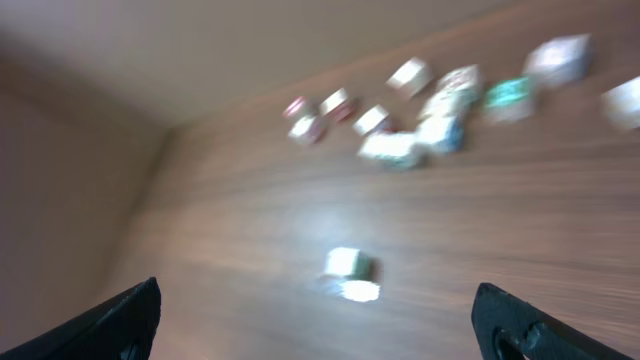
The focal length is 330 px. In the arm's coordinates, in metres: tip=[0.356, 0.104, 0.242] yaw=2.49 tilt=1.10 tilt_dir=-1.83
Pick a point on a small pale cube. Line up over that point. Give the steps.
Small pale cube: at (410, 79)
Where the gripper would land: (500, 348)
Offset right in the image ≈ -0.023 m
Offset up in the image ≈ 0.315 m
Image right, in the arm's axes = (cos(yaw), sin(yaw)) = (cos(2.49), sin(2.49)) = (-0.795, 0.606)
Image up, in the arm's axes = (-sin(yaw), cos(yaw)) = (-0.606, -0.795)
Move = offset right × image right + offset up × image up = -0.023 × (-0.795, 0.606) + 0.315 × (-0.606, -0.795) = (-0.173, -0.264) m
New position = tip + move = (0.356, 0.104) + (-0.173, -0.264) = (0.183, -0.160) m
Length of the move = √((-0.173)² + (-0.264)²) = 0.316 m
Lined up before the move (within 0.02 m)? 0.316 ≥ 0.02, so no
